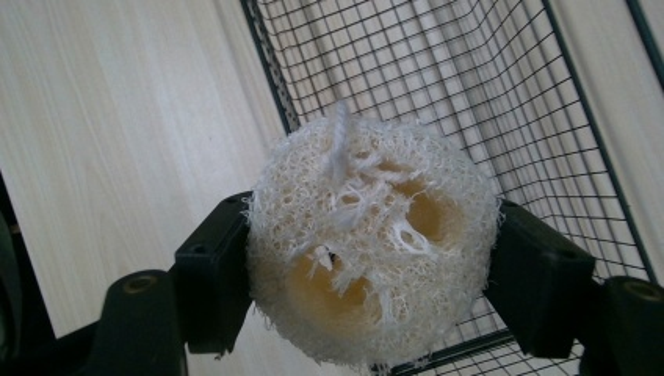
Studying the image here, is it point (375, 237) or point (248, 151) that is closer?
point (375, 237)

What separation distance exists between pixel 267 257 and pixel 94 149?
26.6 centimetres

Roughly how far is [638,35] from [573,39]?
1.65 inches

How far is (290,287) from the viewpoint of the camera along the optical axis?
70mm

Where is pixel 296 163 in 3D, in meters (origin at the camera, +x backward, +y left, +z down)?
(-0.065, 0.007, -0.005)

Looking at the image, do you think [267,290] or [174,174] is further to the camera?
[174,174]

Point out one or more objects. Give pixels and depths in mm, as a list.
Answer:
- pale loofah sponge (368, 259): 66 mm

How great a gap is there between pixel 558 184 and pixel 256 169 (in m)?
0.22

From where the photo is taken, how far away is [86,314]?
0.871 feet

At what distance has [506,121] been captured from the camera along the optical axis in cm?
24.3

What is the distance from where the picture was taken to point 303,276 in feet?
0.23

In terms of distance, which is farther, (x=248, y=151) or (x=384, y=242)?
(x=248, y=151)

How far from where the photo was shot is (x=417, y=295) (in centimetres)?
6.8

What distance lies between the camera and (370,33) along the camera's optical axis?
0.25 metres

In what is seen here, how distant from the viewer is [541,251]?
0.07 metres

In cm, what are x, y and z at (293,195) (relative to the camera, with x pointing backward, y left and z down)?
(-6.5, 0.7, 0.1)

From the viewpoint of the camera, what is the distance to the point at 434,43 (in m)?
0.25

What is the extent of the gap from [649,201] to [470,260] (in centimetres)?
25.3
